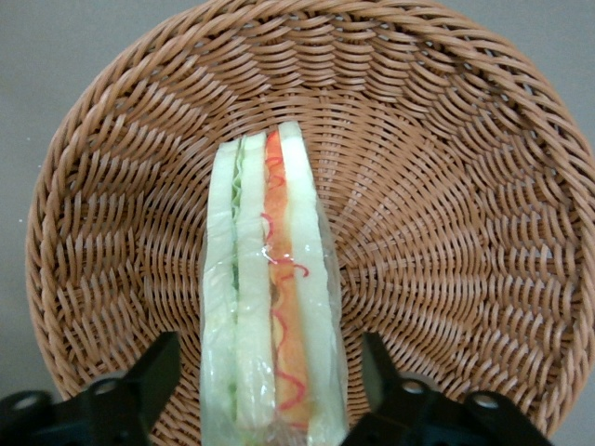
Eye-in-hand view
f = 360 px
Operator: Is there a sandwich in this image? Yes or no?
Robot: Yes
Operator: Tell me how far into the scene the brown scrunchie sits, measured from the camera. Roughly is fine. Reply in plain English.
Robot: I don't see the brown scrunchie anywhere in the frame.
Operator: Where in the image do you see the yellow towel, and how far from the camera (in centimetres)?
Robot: I can't tell, because I don't see any yellow towel.
